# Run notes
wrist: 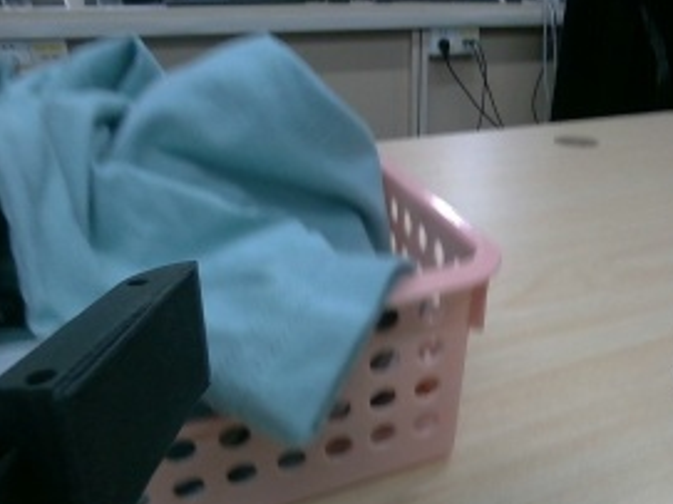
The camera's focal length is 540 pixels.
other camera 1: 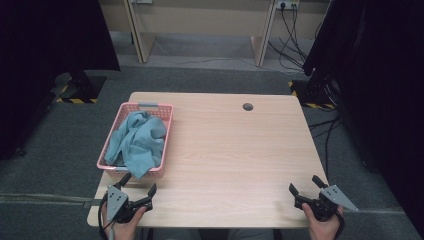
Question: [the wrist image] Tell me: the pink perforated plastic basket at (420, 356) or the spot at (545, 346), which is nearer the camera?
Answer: pink perforated plastic basket at (420, 356)

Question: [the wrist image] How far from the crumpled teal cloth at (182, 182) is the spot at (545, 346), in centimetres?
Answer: 18.3

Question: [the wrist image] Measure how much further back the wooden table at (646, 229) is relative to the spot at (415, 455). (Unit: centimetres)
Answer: 19.2

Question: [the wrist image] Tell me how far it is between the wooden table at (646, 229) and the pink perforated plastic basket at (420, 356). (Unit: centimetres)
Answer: 30.0

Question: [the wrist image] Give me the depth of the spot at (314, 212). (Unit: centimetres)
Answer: 20.5

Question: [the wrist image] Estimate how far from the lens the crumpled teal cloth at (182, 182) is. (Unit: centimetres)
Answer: 18.6

